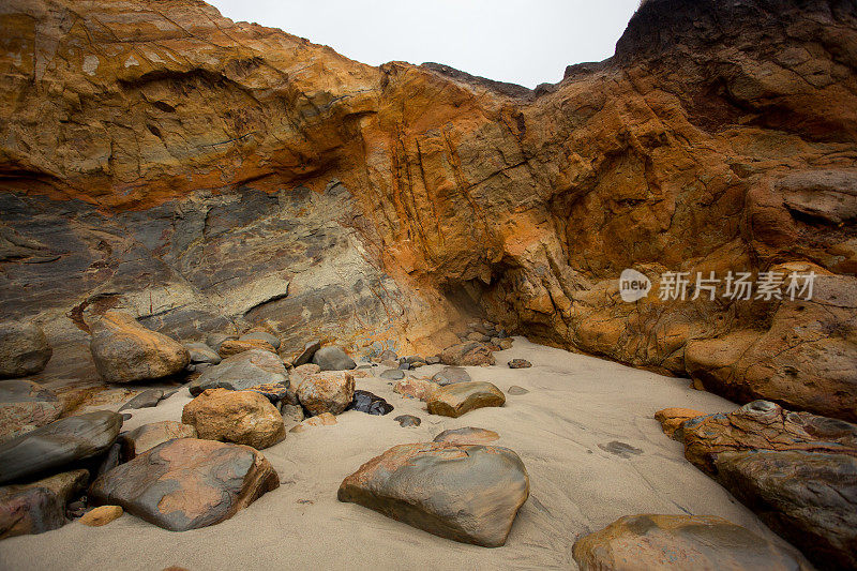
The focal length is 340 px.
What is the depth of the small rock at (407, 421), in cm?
303.3
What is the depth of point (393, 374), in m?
4.535
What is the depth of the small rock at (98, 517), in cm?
165.7
